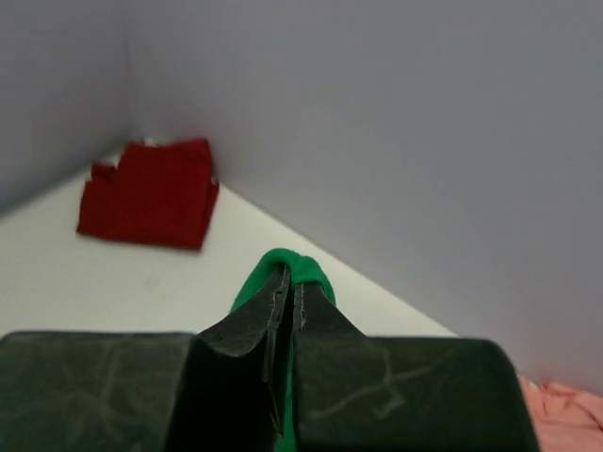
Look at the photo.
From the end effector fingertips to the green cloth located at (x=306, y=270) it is 20 mm.
